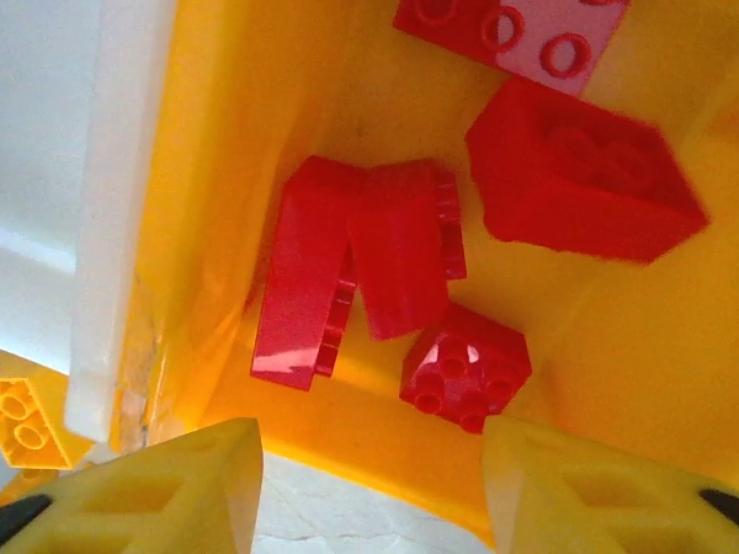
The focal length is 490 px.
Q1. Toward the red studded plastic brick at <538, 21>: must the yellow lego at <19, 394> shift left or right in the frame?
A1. Right.

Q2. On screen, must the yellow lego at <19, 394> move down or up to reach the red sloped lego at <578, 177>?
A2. Up.

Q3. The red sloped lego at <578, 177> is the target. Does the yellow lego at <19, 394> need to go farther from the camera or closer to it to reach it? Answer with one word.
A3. Closer.

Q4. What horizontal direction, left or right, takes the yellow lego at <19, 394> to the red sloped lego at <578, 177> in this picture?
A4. Right.

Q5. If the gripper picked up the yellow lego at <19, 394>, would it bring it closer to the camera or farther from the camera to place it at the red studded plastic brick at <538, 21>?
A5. Closer.

